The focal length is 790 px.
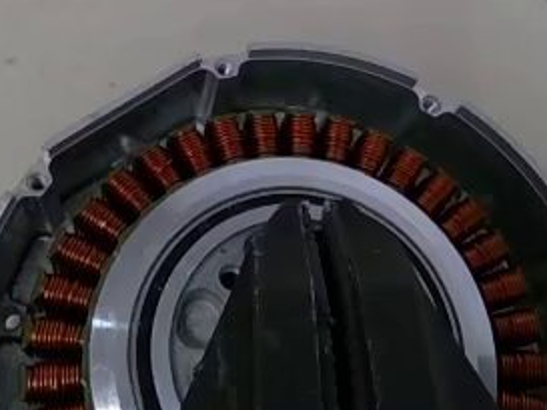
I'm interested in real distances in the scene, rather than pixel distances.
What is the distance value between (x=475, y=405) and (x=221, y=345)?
23 millimetres

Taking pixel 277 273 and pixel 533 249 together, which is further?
pixel 533 249

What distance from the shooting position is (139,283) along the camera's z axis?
10.4 cm

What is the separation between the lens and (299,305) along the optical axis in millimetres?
73

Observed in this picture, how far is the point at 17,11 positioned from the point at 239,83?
0.176ft

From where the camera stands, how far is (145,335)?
0.103 m

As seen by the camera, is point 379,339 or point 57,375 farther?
point 57,375

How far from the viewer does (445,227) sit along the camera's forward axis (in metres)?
0.112

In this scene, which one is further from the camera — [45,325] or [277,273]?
[45,325]

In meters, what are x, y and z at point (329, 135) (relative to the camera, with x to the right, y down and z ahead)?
(0.008, -0.010, 0.114)

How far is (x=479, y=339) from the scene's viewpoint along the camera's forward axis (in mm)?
107

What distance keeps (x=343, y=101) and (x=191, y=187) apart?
0.026 metres

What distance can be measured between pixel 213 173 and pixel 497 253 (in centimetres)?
4.0

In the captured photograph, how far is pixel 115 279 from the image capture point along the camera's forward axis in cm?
10.3

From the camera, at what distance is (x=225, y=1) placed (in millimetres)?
149

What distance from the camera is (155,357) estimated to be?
10.3 centimetres

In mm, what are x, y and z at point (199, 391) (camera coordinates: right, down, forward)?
(-7, 16, 71)
